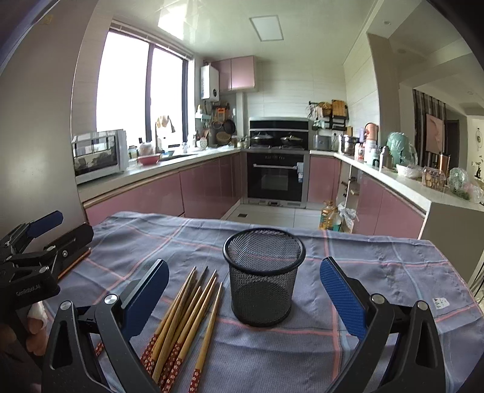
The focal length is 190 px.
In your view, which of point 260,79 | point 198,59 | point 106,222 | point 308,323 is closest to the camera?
point 308,323

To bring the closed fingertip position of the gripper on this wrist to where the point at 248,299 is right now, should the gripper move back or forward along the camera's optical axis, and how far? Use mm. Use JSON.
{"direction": "forward", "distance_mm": 57}

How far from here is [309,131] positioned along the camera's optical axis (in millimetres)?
2422

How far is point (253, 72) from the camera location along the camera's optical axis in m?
2.18

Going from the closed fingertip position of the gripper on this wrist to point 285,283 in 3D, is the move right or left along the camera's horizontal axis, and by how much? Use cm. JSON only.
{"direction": "right", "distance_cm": 4.2}

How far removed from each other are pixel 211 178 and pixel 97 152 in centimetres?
108.2

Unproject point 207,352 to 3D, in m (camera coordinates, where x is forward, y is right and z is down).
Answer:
(0.160, -0.040, 0.160)

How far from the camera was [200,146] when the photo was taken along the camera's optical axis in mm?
2303

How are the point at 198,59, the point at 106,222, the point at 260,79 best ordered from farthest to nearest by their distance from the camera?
the point at 260,79, the point at 198,59, the point at 106,222

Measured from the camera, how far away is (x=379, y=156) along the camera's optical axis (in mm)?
1026

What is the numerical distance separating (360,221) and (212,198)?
1.31m

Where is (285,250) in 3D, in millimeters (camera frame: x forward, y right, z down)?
(217, 52, 49)

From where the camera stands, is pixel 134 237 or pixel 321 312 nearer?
pixel 321 312

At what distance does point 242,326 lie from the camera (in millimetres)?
198

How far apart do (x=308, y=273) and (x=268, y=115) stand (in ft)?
9.32

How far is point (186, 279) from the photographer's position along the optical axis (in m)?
0.28

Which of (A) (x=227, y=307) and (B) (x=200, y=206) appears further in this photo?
(B) (x=200, y=206)

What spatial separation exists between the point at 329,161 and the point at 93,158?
2.35 meters

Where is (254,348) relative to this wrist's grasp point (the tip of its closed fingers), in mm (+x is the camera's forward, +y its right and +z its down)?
(35, 11, 118)

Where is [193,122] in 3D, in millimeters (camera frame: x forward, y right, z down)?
(2230, -671, -1161)

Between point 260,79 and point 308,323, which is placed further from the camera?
point 260,79

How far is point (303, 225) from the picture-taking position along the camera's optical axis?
6.603 feet

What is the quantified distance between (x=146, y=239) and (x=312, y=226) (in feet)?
6.16

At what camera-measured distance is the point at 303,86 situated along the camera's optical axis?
2.29 metres

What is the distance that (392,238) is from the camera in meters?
0.34

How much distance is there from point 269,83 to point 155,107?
1784 mm

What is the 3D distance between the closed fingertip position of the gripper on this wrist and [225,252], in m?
0.07
